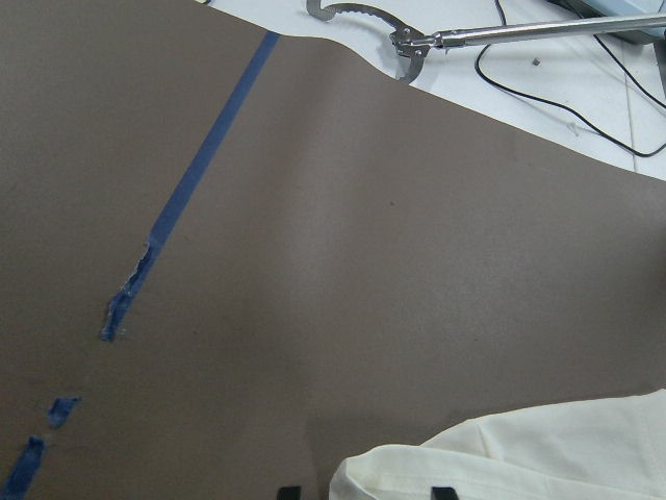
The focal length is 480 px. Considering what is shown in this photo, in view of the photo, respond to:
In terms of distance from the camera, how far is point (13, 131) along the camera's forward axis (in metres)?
0.27

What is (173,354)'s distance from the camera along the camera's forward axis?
236 mm

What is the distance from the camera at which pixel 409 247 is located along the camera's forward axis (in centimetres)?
30.1

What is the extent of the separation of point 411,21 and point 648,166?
33.4 cm

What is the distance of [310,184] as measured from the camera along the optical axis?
0.30m

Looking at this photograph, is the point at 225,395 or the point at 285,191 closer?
the point at 225,395

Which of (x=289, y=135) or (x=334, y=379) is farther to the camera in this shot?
(x=289, y=135)

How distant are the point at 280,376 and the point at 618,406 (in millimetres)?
199

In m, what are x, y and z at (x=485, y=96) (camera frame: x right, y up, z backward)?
(0.176, 0.181, -0.561)

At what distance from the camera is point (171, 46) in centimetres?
33.4

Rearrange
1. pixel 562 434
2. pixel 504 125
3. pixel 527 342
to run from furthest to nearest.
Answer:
pixel 504 125 > pixel 527 342 > pixel 562 434

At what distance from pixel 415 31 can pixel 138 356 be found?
48.8 centimetres

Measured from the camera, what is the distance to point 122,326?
237 mm

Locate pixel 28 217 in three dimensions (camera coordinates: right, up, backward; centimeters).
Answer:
(-15.9, 1.9, -25.1)

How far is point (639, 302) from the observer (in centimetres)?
32.4

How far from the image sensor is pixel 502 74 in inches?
23.17

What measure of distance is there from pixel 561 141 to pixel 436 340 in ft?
1.28

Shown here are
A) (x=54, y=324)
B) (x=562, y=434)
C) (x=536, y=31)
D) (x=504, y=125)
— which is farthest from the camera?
(x=536, y=31)

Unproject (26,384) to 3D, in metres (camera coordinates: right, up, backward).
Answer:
(-0.136, -0.059, -0.214)

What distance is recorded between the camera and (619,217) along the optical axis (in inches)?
14.17

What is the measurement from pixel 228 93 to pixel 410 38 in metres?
0.31
